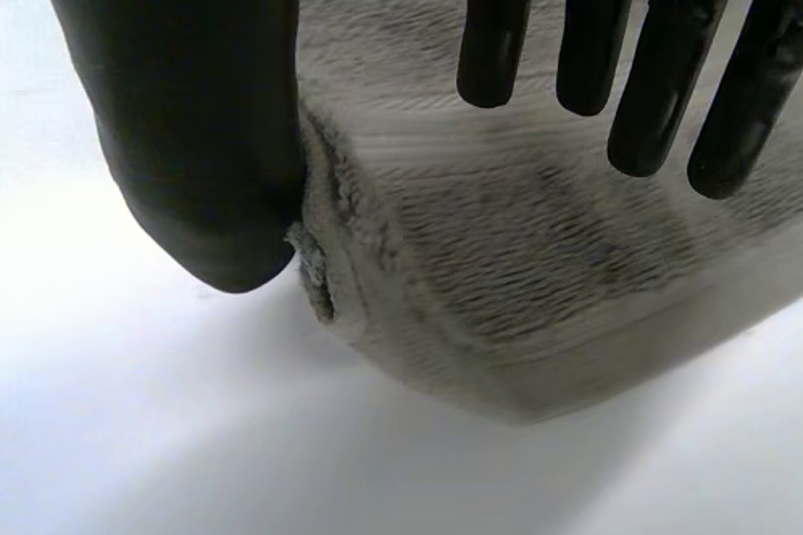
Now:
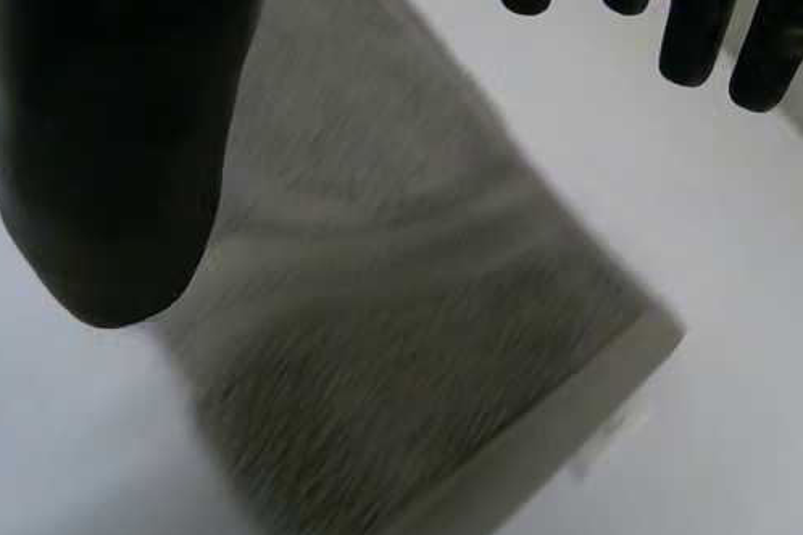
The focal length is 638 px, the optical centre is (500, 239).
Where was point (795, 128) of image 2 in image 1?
out of view
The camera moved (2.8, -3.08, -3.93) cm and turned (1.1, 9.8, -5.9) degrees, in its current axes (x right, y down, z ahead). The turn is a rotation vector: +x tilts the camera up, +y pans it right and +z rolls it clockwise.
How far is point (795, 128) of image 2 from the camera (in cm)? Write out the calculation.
Match in image 1: out of view, so can't triangulate
Depth by eye ~ 59.4 cm
